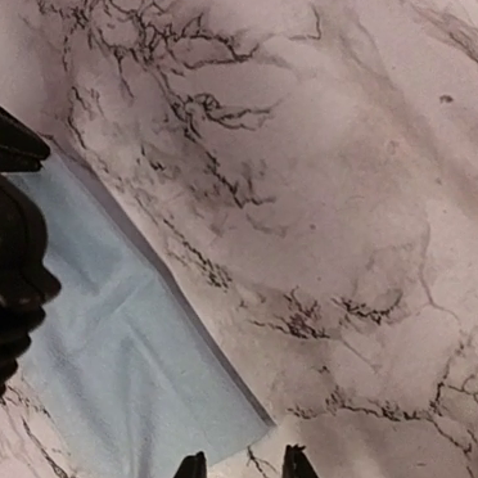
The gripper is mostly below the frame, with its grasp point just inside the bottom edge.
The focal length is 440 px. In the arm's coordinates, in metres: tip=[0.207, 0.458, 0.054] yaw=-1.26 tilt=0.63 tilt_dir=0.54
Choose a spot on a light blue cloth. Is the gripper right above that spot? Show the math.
Light blue cloth: pixel (136, 387)
Going straight down, the gripper lands at: (264, 431)
Error right in the picture ~ -0.043 m
Error up in the picture ~ 0.014 m
Picture right, in the arm's axes = (cos(yaw), sin(yaw)) = (cos(-1.26), sin(-1.26)) = (0.306, -0.952)
Picture up, in the arm's axes = (-sin(yaw), cos(yaw)) = (0.952, 0.306)
Move = error right * picture right + error up * picture up = -0.043 * (0.306, -0.952) + 0.014 * (0.952, 0.306) = (0.000, 0.045) m
New position = tip + move = (0.207, 0.458) + (0.000, 0.045) = (0.207, 0.503) m
Distance to move = sqrt(0.000**2 + 0.045**2) = 0.045 m
Lined up (within 0.02 m)? 0.045 >= 0.02, so no
